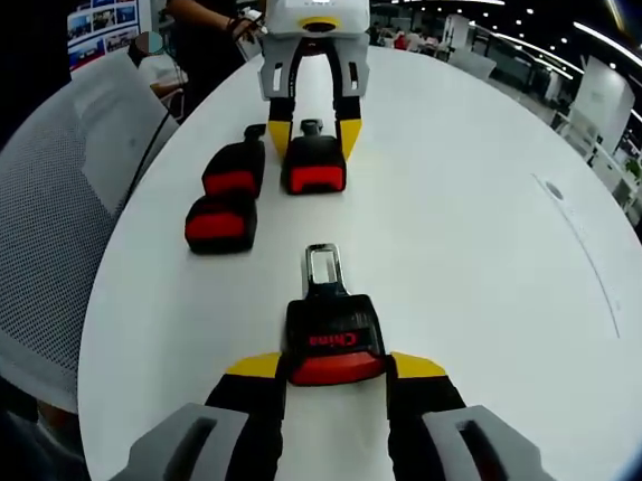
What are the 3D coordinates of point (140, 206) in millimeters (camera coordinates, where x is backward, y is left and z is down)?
(-212, 208, -39)

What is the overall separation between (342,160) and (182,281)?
0.536 ft

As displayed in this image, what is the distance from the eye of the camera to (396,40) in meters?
3.307

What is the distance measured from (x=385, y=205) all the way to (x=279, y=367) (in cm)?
16.2

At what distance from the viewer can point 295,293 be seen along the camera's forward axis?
0.155m

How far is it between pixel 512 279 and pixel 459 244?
6.2cm

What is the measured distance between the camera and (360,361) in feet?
0.329

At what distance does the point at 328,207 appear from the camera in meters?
0.202

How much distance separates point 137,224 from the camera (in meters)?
0.196

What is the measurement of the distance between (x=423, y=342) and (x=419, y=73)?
0.843 meters

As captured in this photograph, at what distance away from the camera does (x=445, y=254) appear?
172mm

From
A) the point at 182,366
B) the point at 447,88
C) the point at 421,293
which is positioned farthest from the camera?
the point at 447,88

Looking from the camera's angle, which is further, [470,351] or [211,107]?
[211,107]

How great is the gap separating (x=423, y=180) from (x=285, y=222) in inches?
5.83

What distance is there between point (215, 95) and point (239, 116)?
20.5 cm

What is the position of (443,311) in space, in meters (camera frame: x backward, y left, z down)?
(-0.143, -0.084, 0.049)

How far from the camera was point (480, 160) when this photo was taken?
0.866 feet

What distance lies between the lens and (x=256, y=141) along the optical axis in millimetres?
230

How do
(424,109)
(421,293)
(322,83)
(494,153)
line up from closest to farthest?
(421,293) < (494,153) < (424,109) < (322,83)

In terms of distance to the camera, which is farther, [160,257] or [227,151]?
[227,151]

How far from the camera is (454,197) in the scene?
0.213 meters

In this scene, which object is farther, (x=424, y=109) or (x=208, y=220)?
(x=424, y=109)

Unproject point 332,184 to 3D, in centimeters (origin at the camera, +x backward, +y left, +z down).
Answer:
(-20.1, -1.0, -4.9)
